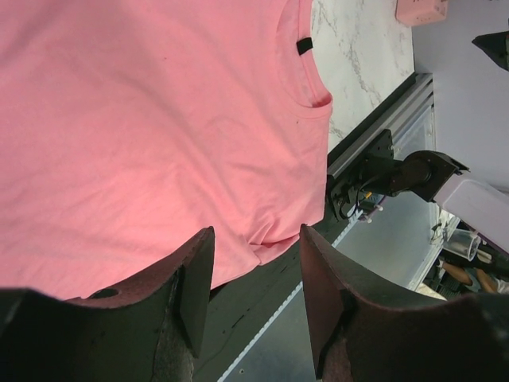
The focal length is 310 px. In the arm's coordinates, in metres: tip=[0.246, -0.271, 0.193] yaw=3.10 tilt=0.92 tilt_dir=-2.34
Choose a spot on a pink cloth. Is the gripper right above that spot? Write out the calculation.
Pink cloth: pixel (161, 119)
Spot straight below the gripper: (127, 176)
Gap right in the picture ≈ 0.036 m
Gap up in the picture ≈ 0.051 m
Picture right, in the arm's axes = (cos(yaw), sin(yaw)) = (cos(3.10), sin(3.10)) = (-0.999, 0.042)
Picture up, in the arm's axes = (-sin(yaw), cos(yaw)) = (-0.042, -0.999)
Move = gap right · picture right + gap up · picture up = 0.036 · (-0.999, 0.042) + 0.051 · (-0.042, -0.999) = (-0.038, -0.049) m
Goal = tip + move = (0.246, -0.271) + (-0.038, -0.049) = (0.208, -0.320) m
Distance to move = √((-0.038)² + (-0.049)²) = 0.062 m
Lined up (within 0.02 m)? 0.062 ≥ 0.02, so no
